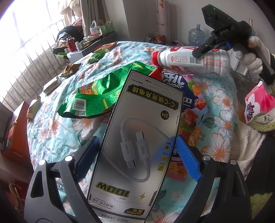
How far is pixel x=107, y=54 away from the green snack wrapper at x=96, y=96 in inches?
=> The 3D distance between pixel x=107, y=54 and the green snack wrapper at x=96, y=96 comes to 9.5 in.
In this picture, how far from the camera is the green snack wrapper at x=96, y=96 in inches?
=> The camera is separated from the green snack wrapper at x=96, y=96 by 8.0 in.
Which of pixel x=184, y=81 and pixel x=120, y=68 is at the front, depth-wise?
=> Of pixel x=184, y=81 and pixel x=120, y=68, the camera is closer to pixel x=184, y=81.
